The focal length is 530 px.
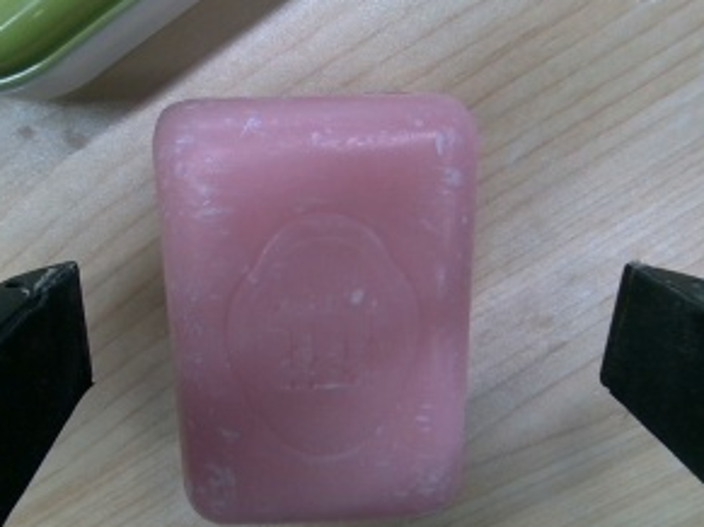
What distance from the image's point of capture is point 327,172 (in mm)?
84

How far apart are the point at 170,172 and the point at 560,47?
0.083 m

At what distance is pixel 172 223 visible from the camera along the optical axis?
0.272 ft

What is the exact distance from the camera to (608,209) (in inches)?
4.83

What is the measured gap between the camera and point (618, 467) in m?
0.140

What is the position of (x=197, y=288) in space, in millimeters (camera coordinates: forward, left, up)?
(85, 26, -4)

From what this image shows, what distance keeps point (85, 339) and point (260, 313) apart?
3.0 cm

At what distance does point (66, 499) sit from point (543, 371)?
0.393 ft

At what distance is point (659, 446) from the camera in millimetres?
140

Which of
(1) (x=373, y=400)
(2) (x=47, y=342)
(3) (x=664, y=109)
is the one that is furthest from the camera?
(3) (x=664, y=109)

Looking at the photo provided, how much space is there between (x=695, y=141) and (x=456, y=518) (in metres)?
0.104

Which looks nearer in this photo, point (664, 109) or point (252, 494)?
point (252, 494)

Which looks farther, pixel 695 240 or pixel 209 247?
pixel 695 240

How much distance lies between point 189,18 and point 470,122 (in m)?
0.058

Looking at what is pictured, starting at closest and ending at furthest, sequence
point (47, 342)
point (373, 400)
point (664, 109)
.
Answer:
1. point (47, 342)
2. point (373, 400)
3. point (664, 109)

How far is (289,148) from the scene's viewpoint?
3.24 inches

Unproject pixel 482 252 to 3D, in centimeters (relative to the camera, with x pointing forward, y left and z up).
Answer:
(12.1, -2.8, 0.2)

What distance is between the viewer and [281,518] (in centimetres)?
9.7

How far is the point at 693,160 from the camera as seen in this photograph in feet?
0.403

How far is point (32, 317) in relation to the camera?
0.227 feet

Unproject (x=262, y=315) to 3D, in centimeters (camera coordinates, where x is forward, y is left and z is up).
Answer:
(8.7, 1.5, -0.9)

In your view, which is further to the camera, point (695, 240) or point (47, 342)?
point (695, 240)
